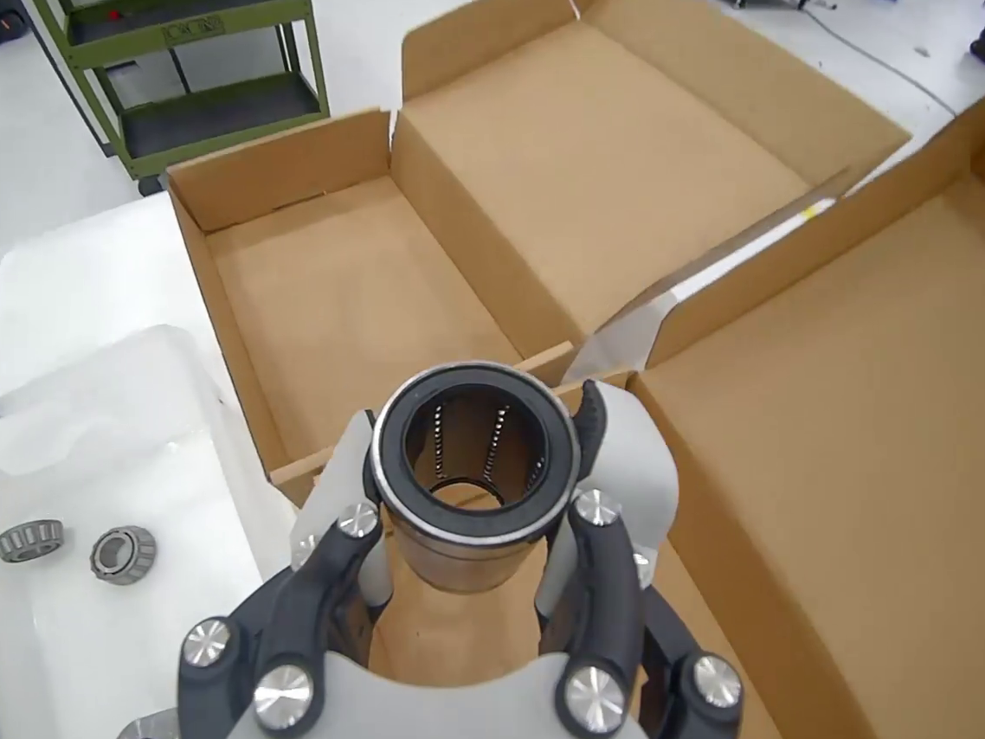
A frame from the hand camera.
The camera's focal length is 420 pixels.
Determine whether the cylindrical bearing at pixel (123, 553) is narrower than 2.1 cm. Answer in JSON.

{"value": false}

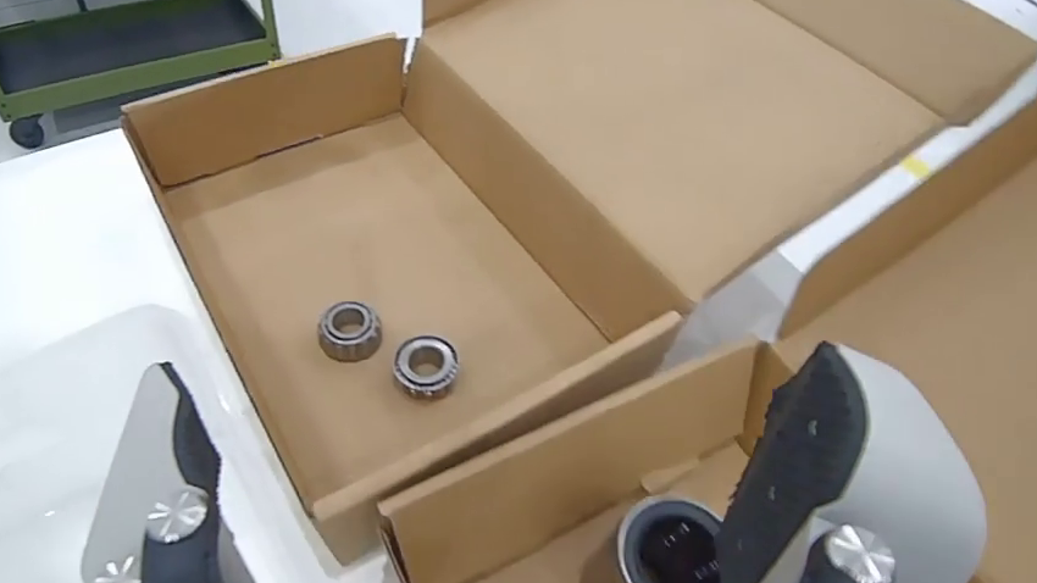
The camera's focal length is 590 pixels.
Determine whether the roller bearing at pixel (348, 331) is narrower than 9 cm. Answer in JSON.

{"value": true}

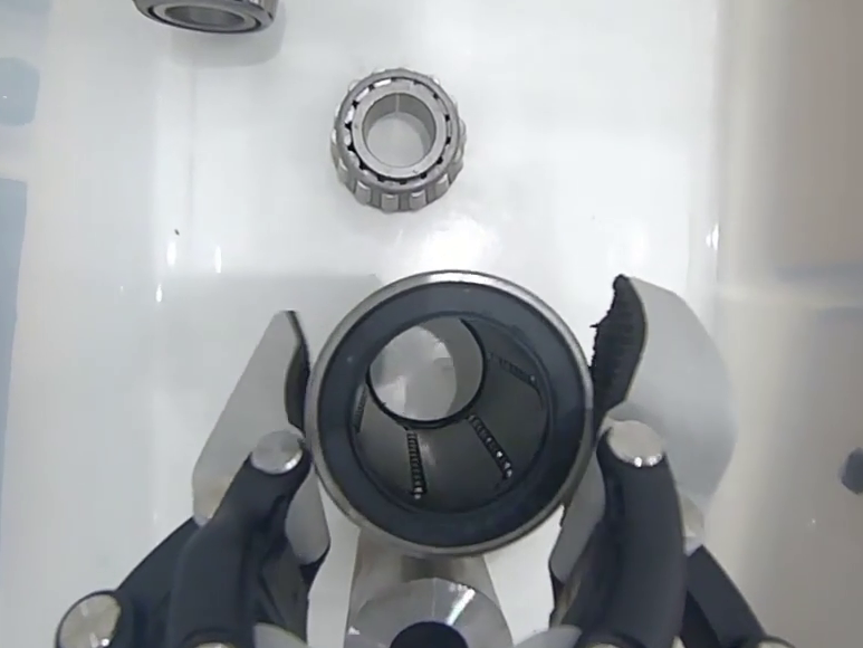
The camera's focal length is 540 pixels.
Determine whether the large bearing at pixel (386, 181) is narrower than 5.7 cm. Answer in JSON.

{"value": true}

